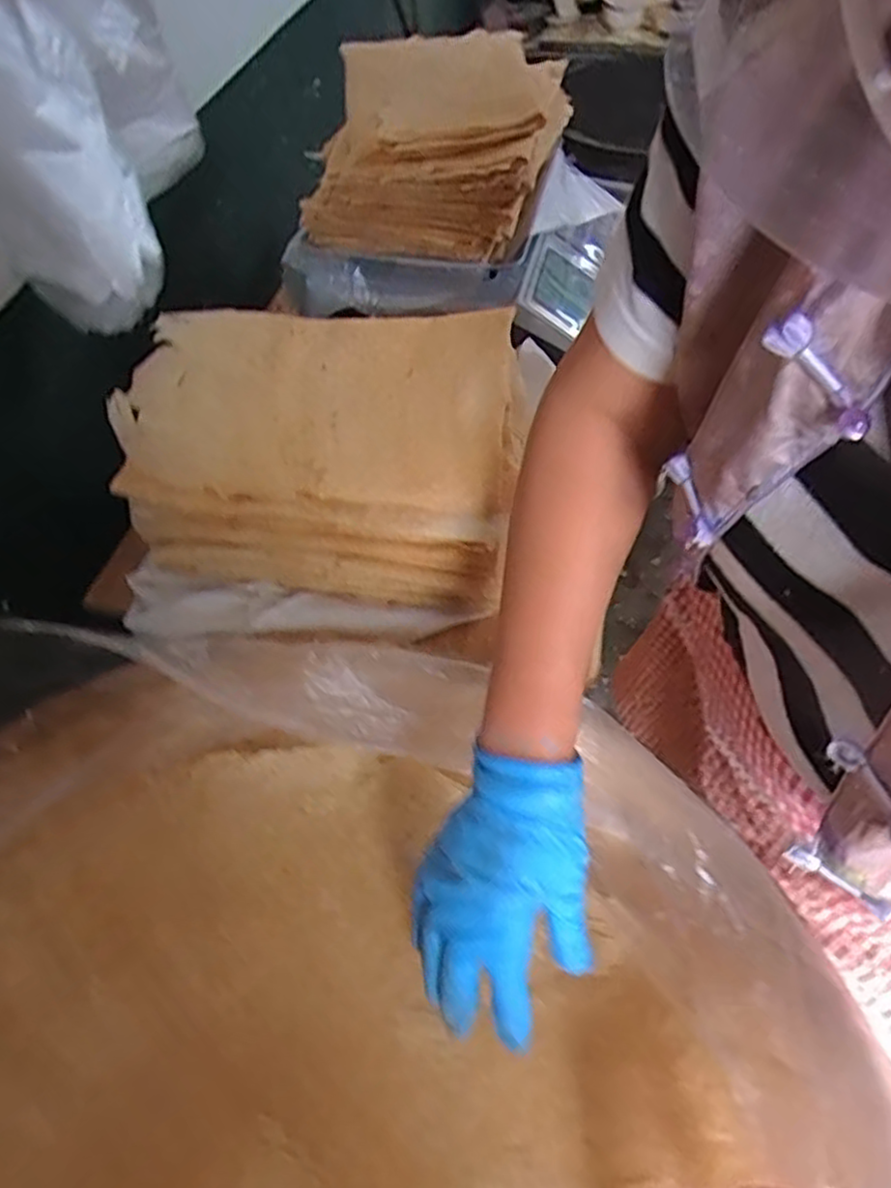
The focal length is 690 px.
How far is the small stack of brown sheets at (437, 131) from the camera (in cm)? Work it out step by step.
Edges: (324, 147), (556, 145)
Real span: about 24.2 cm
Span in the image = sqrt((556 - 324)^2 + (147 - 145)^2) = 232 px
Depth = focal length * real span / span in the image = 690 * 24.2 / 232 = 72.0 cm
